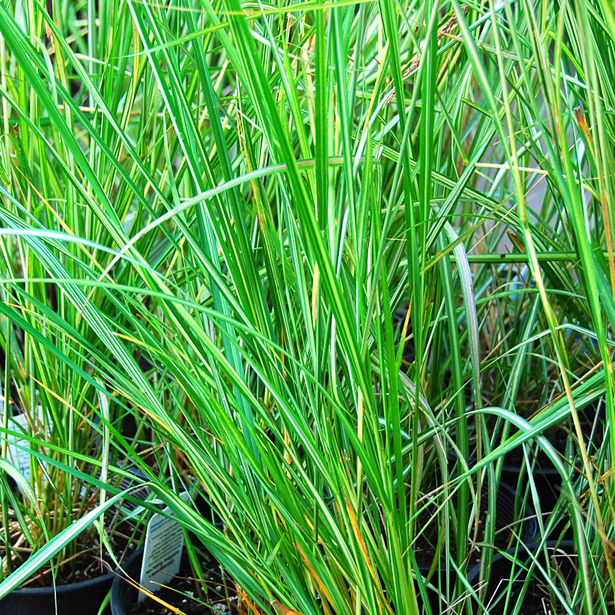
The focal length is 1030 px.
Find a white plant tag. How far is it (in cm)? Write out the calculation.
Position in the image: (161, 551)
Edge pixels: (139, 601), (182, 493)
Apparent span = √((182 − 139)² + (601 − 493)²) = 116 px
Physical span ≈ 8.5 cm
Depth = focal length × physical span ÷ apparent span = 1030 × 8.5 ÷ 116 = 75.5 cm
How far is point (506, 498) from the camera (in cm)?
89.0
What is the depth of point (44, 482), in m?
0.804
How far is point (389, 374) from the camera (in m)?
0.568
